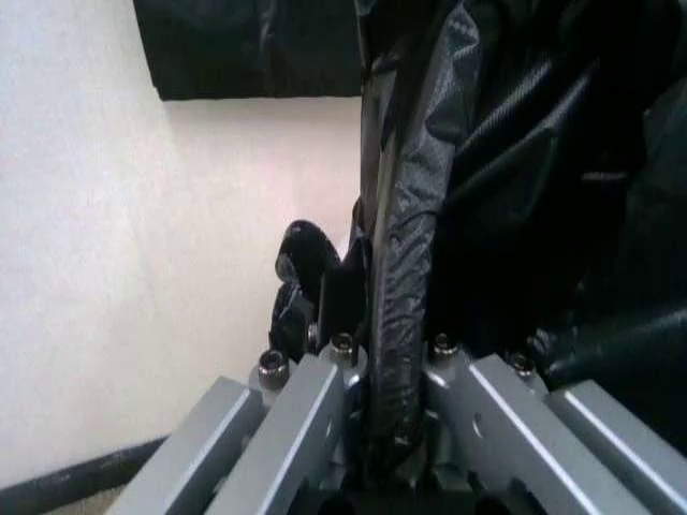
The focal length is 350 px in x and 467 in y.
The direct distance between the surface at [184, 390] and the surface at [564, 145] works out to 47 centimetres.
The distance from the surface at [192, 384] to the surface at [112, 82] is 29 centimetres.
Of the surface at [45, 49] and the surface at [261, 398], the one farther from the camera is the surface at [45, 49].
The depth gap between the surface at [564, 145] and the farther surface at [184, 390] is 35 centimetres.
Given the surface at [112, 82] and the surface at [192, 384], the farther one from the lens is the surface at [192, 384].
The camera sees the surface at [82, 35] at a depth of 25 centimetres.
